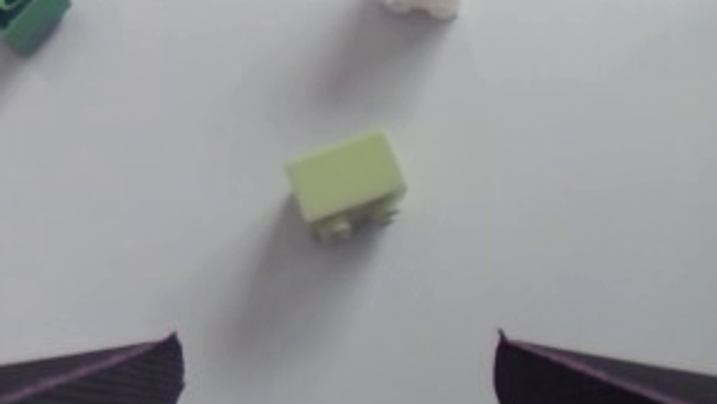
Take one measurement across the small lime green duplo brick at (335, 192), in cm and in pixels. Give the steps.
Actual span ≈ 3.1 cm
Opposite edges: (297, 207), (399, 169)
Span in pixels = √((399 - 297)² + (207 - 169)²) = 109 px
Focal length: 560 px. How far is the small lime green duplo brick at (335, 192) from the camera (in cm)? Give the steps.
Depth = focal length · actual span / span in pixels = 560 · 3.1 / 109 = 15.9 cm
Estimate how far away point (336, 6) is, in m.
0.205
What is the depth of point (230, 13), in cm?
20.5
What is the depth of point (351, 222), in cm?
17.5
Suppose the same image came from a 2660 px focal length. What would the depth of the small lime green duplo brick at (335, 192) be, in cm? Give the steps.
Depth = focal length · actual span / span in pixels = 2660 · 3.1 / 109 = 75.7 cm
